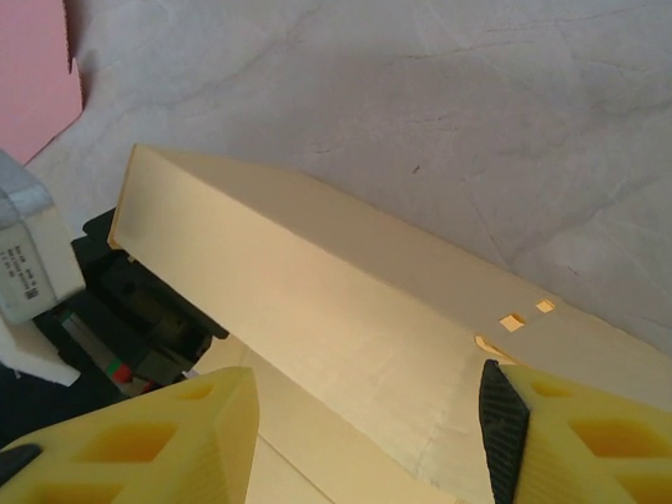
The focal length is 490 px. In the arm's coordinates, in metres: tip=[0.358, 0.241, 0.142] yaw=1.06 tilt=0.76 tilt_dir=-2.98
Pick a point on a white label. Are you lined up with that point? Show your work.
White label: pixel (14, 255)
Going straight down, the gripper lands at: (438, 360)
Gap right in the image ≈ -0.109 m
Gap up in the image ≈ 0.027 m
Image right, in the arm's axes = (cos(yaw), sin(yaw)) = (cos(1.06), sin(1.06)) = (0.489, 0.872)
Image up, in the arm's axes = (-sin(yaw), cos(yaw)) = (-0.872, 0.489)
Move = gap right * image right + gap up * image up = -0.109 * (0.489, 0.872) + 0.027 * (-0.872, 0.489) = (-0.077, -0.082) m
Target = tip + move = (0.358, 0.241) + (-0.077, -0.082) = (0.281, 0.159) m
Length of the move = sqrt((-0.077)^2 + (-0.082)^2) = 0.112 m
Lined up (within 0.02 m)? 0.112 >= 0.02, so no
